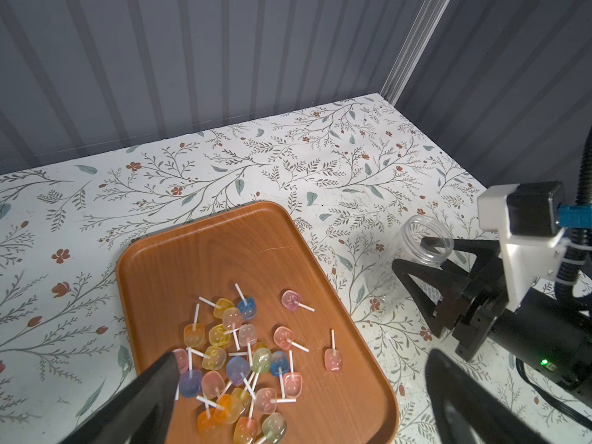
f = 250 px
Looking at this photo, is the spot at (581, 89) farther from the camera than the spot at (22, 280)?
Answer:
yes
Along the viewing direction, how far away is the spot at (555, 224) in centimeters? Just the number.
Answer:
16.7
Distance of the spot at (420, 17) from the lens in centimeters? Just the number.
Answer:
55.8
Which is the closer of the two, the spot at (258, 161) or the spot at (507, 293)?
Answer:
spot at (507, 293)
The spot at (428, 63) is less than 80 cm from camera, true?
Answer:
yes
